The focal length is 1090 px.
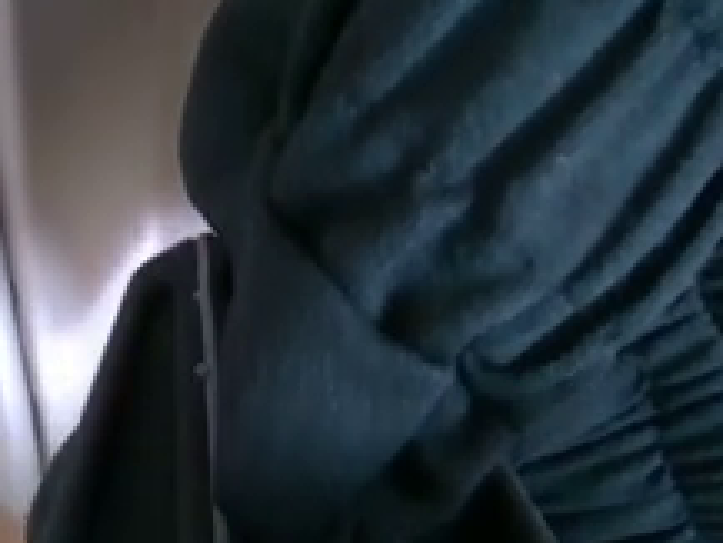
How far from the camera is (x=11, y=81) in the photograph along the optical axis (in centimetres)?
62.8

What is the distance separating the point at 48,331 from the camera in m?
0.898

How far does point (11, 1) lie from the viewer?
22.70 inches

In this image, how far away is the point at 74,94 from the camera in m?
0.684

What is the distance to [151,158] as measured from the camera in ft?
2.636
